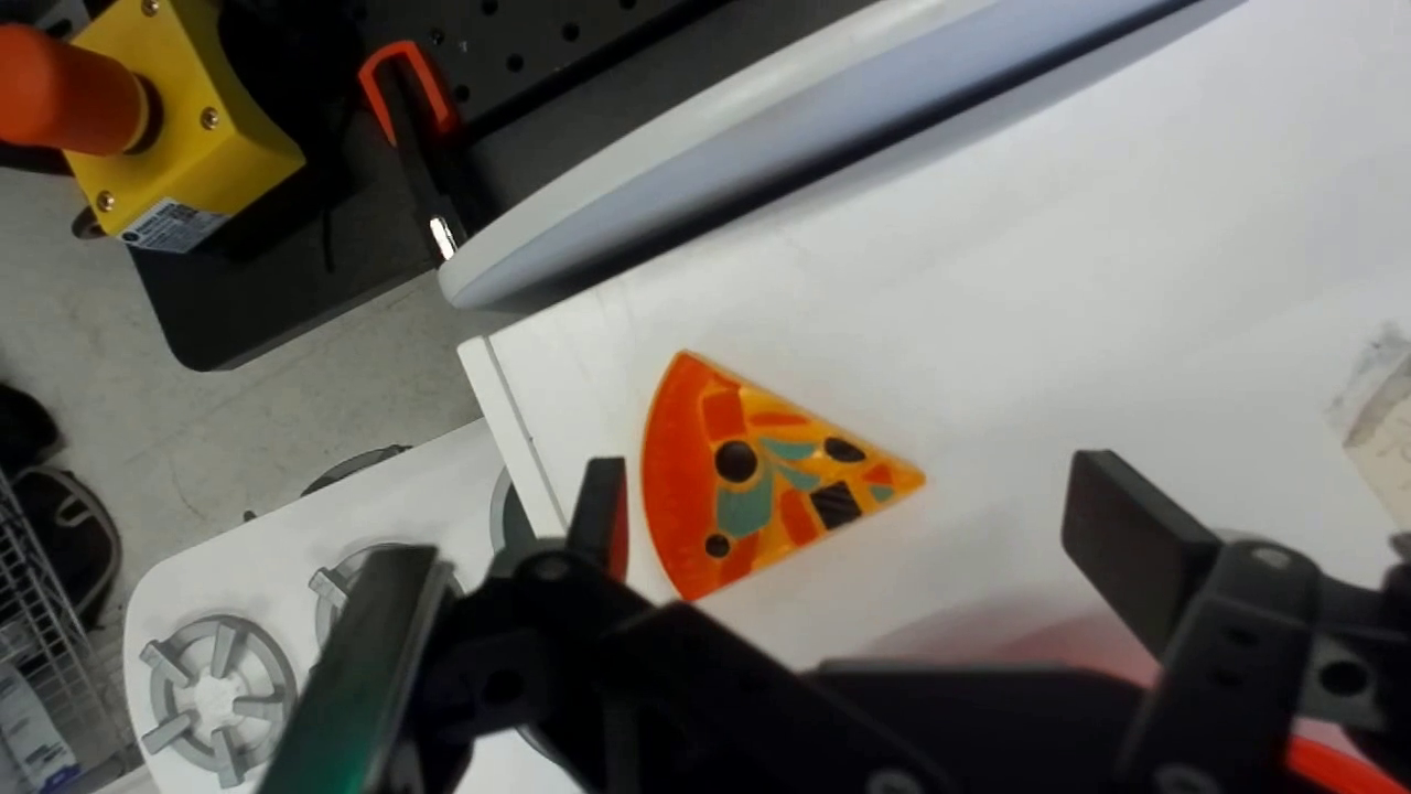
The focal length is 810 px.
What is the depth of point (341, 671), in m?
0.093
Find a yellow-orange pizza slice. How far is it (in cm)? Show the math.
Pixel: (762, 475)
Edge pixels: (710, 591), (803, 411)
Span in pixels = √((803 - 710)² + (591 - 411)²) = 203 px
Real span ≈ 5.5 cm
Distance = focal length × real span / span in pixels = 810 × 5.5 / 203 = 21.9 cm
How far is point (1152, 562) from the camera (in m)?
0.132
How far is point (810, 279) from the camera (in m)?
0.213
